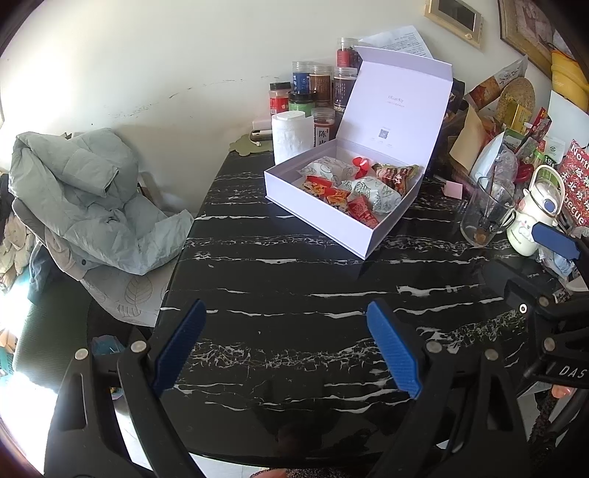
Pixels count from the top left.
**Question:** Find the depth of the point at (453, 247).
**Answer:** 12.7 in.

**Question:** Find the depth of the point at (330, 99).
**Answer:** 20.0 in.

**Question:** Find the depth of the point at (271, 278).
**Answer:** 12.2 in.

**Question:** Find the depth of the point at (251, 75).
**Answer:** 21.5 in.

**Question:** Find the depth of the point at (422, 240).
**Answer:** 13.3 in.

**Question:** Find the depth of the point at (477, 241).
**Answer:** 12.3 in.

